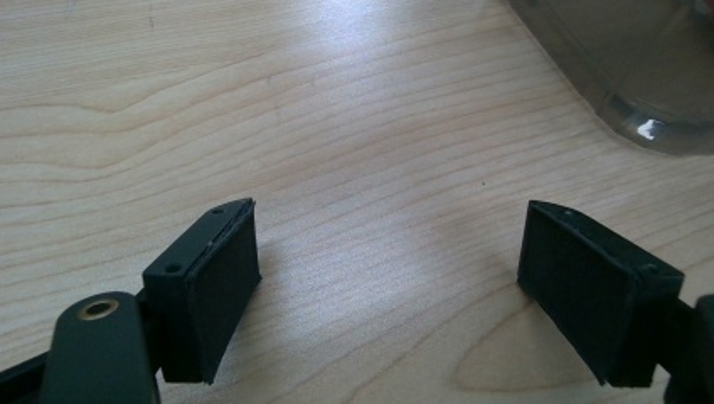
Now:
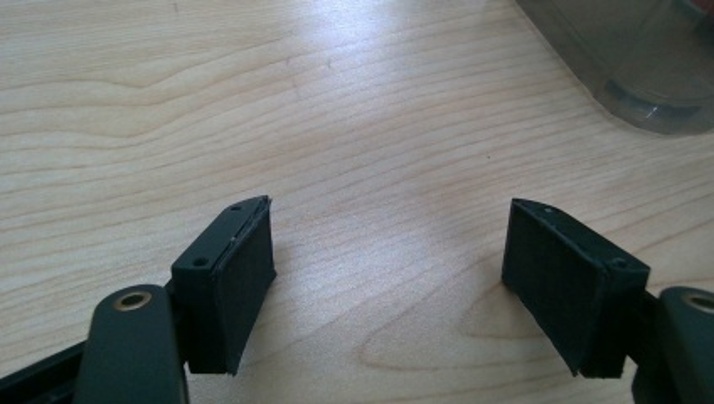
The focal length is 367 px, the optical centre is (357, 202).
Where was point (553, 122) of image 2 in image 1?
[552, 141]
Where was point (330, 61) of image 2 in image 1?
[315, 78]
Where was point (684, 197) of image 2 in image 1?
[695, 225]
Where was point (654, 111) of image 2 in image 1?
[662, 129]
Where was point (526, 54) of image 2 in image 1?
[523, 66]
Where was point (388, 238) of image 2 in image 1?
[375, 278]
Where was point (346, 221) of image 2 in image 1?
[329, 259]
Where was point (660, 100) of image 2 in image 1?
[669, 116]
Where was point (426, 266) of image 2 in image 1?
[416, 310]
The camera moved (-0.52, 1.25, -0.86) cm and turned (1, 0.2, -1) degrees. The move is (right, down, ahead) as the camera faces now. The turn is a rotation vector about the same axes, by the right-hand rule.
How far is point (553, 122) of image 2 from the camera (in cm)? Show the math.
Match in image 1: (552, 141)
Lens distortion: small
With the camera's turn undone = (552, 141) rotated by (-1, -0.2, 1) degrees = (551, 151)
Shift in y = 151 - 122 = 29 px
Pixels from centre = 151 - 202 = -51 px
Depth = (focal length × move down - pixels from centre × move ahead) / shift = (367 × 1.25 - (-51) × (-0.86)) / 29 = (458.75 - 43.86) / 29 = 414.89 / 29 = 14.3 cm
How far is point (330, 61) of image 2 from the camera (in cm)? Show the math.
Match in image 1: (315, 78)
Lens distortion: small
With the camera's turn undone = (315, 78) rotated by (-1, -0.2, 1) degrees = (316, 84)
Shift in y = 84 - 61 = 23 px
Pixels from centre = 84 - 202 = -118 px
Depth = (focal length × move down - pixels from centre × move ahead) / shift = (367 × 1.25 - (-118) × (-0.86)) / 23 = (458.75 - 101.48) / 23 = 357.27 / 23 = 15.5 cm
